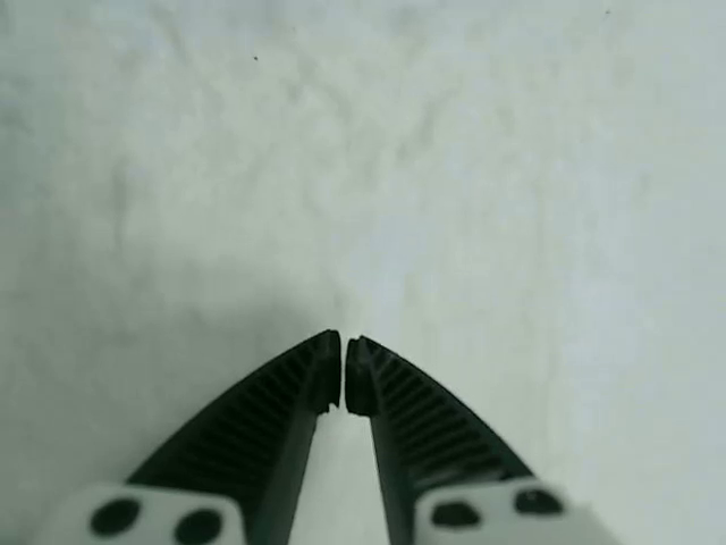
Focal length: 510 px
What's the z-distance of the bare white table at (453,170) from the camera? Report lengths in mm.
150 millimeters
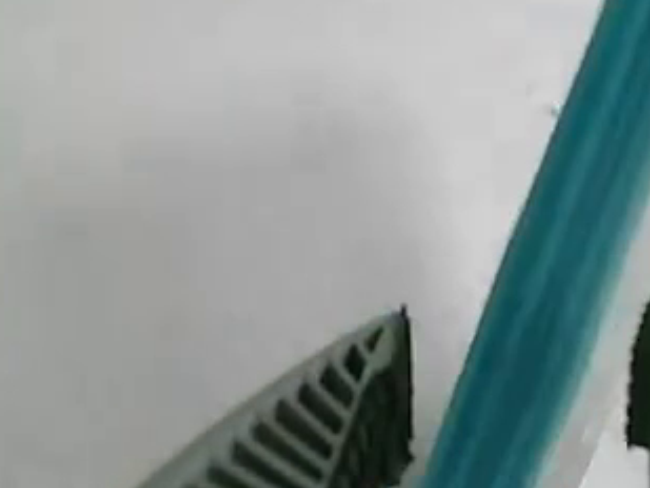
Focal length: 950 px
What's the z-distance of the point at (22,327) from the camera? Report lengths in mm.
363 millimeters
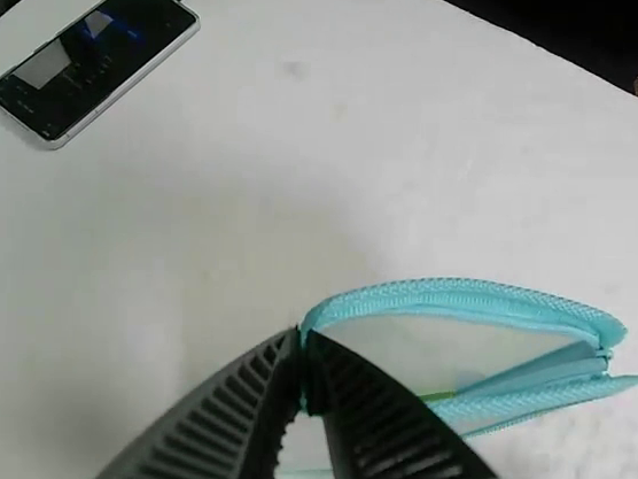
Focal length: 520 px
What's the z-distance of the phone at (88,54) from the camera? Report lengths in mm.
400 millimeters
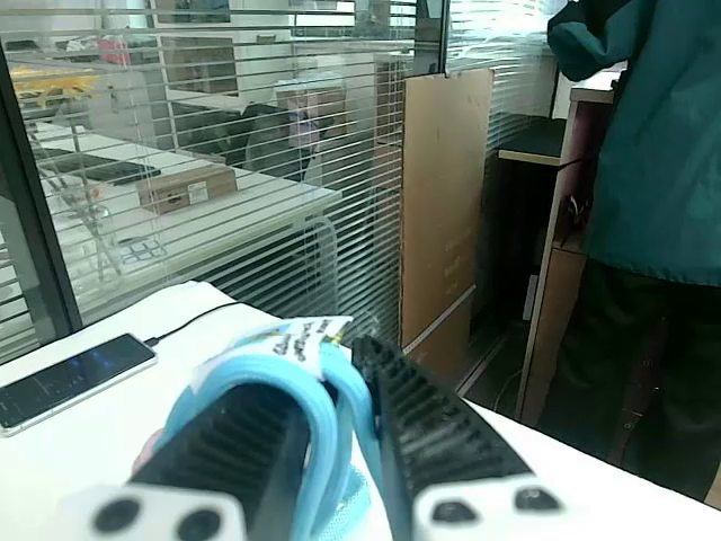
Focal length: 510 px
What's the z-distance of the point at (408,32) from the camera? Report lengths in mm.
1125 millimeters
